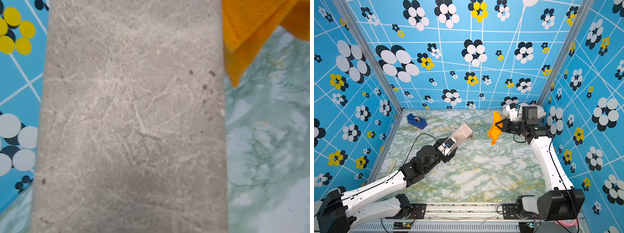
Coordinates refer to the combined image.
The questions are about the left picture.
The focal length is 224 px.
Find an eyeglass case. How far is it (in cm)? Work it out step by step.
Position in the image: (131, 130)
Edge pixels: (37, 156), (226, 156)
Span in pixels = 226 − 37 = 189 px
Physical span ≈ 6.3 cm
Depth = focal length × physical span ÷ span in pixels = 224 × 6.3 ÷ 189 = 7.5 cm
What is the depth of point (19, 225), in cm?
48.3
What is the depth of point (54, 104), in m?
0.078
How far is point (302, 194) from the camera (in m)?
0.288
